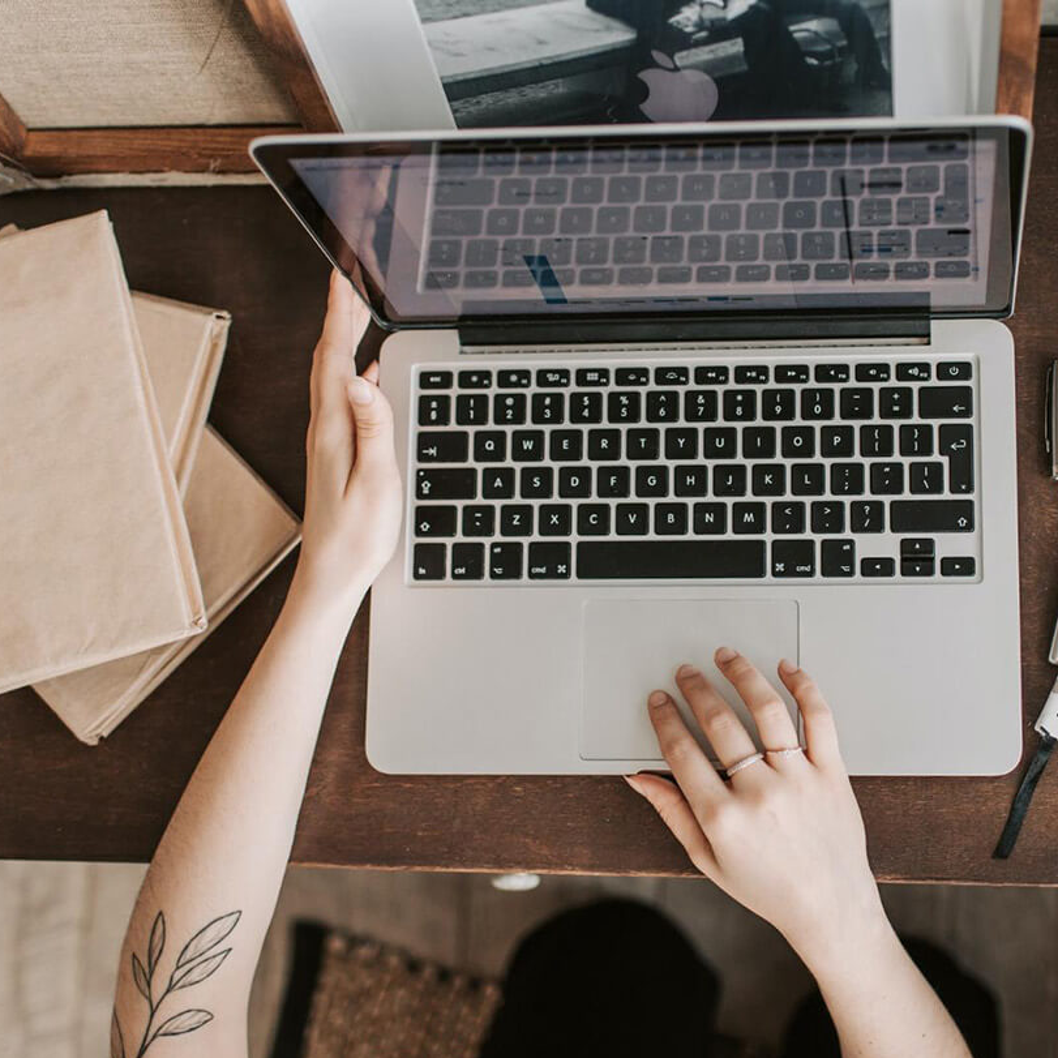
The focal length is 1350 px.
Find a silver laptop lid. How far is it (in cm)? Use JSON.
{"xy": [669, 222], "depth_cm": 58.5}
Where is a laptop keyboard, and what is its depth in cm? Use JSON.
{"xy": [695, 472], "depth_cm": 63.8}
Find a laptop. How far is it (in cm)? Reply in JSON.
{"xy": [688, 429], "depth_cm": 64.2}
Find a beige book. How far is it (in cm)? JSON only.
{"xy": [20, 462], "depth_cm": 63.1}
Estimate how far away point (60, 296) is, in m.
0.642
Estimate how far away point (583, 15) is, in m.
0.560
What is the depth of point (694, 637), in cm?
63.2
